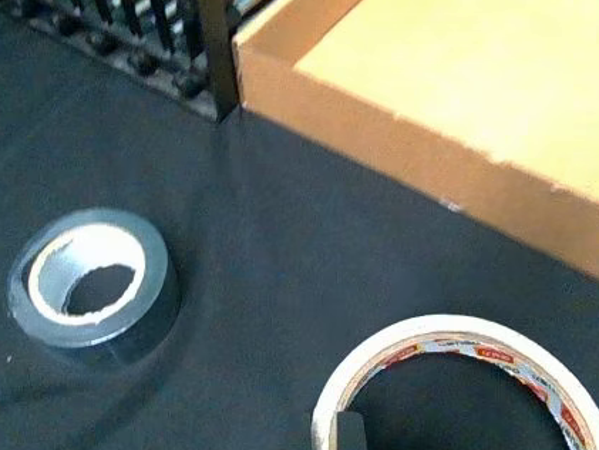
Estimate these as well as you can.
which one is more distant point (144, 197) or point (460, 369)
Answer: Point (144, 197)
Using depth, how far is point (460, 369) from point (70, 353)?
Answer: 139 mm
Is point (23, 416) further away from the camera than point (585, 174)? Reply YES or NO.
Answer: NO
